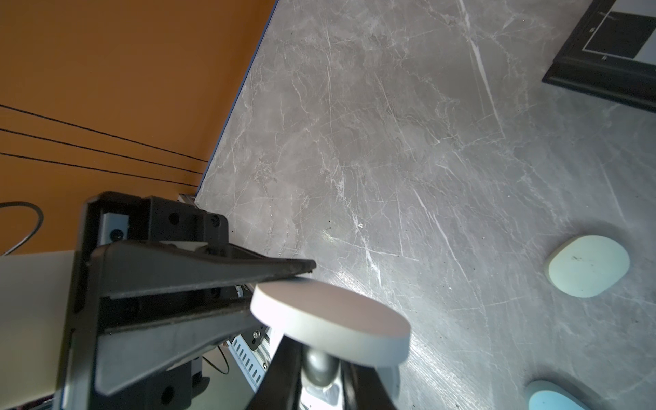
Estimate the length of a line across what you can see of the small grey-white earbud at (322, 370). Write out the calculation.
True size ≈ 1.1 cm
Edge pixels: (303, 363), (336, 376)
Size in pixels = √((336 - 303)² + (376 - 363)²) = 35 px
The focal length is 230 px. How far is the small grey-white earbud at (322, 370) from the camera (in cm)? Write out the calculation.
Depth = focal length · true size / size in pixels = 230 · 1.1 / 35 = 7.2 cm
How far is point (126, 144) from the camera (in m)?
0.48
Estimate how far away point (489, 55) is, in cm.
29.0
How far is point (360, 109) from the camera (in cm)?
37.3
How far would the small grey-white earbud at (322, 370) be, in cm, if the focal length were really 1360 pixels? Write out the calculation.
Depth = focal length · true size / size in pixels = 1360 · 1.1 / 35 = 42.7 cm
